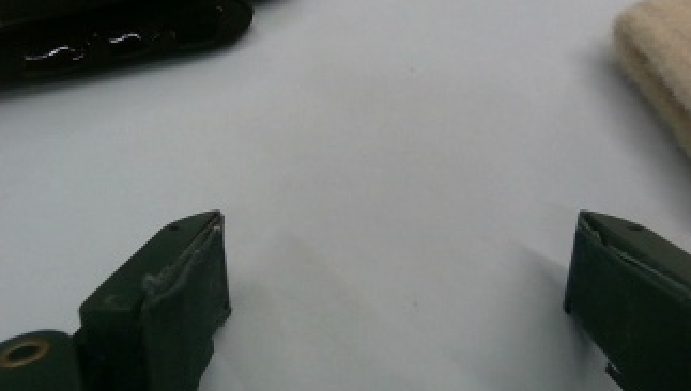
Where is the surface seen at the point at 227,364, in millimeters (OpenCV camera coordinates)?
(-25, 36, 99)

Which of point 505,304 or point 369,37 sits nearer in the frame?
point 505,304

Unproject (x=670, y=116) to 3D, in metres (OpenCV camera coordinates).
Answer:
(0.085, -0.021, 0.119)

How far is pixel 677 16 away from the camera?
0.120 meters

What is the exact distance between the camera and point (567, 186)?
0.389ft

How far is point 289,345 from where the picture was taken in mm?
100

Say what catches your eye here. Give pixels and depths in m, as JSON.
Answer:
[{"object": "black glove", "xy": [67, 11], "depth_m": 0.138}]

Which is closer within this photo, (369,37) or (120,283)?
(120,283)

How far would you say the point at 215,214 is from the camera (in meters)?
0.089

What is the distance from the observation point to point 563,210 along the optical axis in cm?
11.5

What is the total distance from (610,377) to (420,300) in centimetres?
4.3

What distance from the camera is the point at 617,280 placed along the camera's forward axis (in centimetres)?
7.4

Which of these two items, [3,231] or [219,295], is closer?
[219,295]

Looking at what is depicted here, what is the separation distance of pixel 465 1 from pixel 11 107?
14.2 centimetres

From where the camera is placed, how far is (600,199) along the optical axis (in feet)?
0.382

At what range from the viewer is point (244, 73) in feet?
0.462

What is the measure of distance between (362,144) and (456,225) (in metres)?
0.034

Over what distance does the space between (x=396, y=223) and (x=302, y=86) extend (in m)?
0.052
